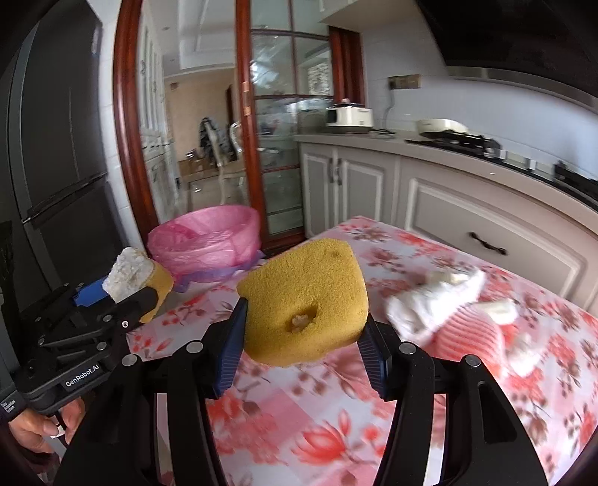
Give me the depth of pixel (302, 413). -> around 0.196m
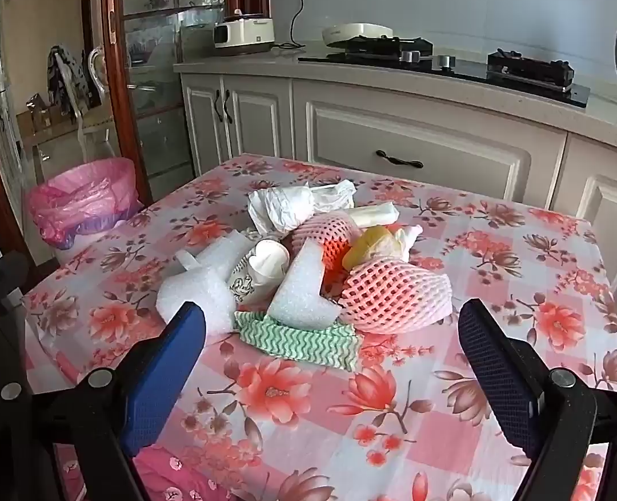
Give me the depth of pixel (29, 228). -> around 1.780m
